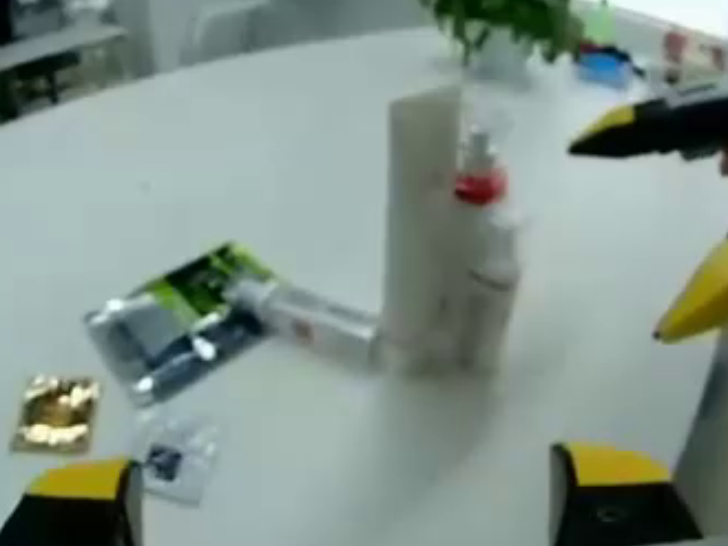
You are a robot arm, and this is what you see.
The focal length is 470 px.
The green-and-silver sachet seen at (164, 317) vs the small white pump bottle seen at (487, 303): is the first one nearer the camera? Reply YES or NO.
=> NO
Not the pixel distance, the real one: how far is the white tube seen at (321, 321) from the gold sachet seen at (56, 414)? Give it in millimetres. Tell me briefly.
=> 204 millimeters or so.
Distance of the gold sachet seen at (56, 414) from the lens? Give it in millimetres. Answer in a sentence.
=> The gold sachet seen at (56, 414) sits about 268 millimeters away.
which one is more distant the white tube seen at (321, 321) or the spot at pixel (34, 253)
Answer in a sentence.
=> The spot at pixel (34, 253) is further.
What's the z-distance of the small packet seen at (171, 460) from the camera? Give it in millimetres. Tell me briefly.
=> Close to 255 millimeters.
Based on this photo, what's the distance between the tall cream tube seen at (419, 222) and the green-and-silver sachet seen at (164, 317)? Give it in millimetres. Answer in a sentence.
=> It's about 223 millimeters.
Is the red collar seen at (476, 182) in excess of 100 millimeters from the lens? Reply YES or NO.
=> YES
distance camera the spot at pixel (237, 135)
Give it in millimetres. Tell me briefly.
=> Approximately 663 millimeters.
